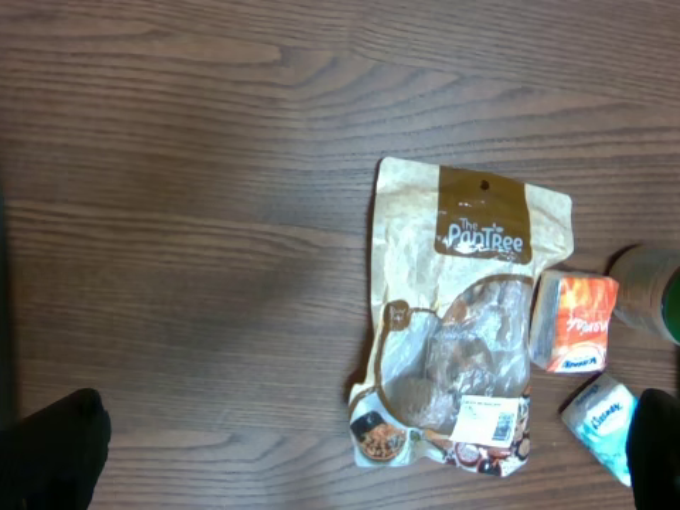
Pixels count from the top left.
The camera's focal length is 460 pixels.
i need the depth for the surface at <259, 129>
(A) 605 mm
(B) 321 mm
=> (B)
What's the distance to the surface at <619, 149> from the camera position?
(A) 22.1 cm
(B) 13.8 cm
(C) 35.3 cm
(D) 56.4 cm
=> (C)
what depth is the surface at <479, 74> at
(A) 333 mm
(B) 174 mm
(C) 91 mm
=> (A)
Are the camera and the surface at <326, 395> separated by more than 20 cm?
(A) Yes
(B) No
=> (A)
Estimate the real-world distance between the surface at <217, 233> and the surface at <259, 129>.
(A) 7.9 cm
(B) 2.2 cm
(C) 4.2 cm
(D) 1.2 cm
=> (A)
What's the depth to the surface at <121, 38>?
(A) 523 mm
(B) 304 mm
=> (B)
